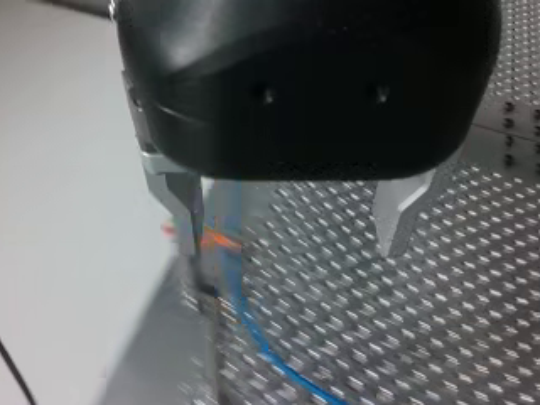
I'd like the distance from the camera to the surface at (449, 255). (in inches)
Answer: I'd estimate 16.6 in.
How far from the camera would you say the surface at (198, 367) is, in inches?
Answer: 13.4 in, roughly.
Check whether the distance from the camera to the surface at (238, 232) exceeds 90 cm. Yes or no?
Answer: No.
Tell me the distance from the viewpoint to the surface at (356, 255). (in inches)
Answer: Around 16.2 in.
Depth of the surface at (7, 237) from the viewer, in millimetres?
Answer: About 421 mm.
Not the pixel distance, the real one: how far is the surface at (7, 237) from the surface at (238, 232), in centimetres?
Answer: About 19.3 cm apart.
